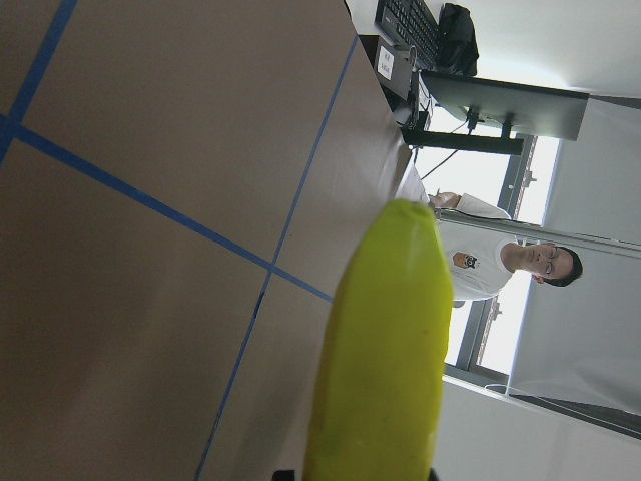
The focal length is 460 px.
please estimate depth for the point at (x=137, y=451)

Roughly 50.7 centimeters.

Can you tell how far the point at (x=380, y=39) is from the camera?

Looks like 92.8 centimeters.

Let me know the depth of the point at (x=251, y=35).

The camera is 52.2 centimeters from the point at (x=251, y=35).

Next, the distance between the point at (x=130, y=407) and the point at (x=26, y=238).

Just about 22.1 centimeters.

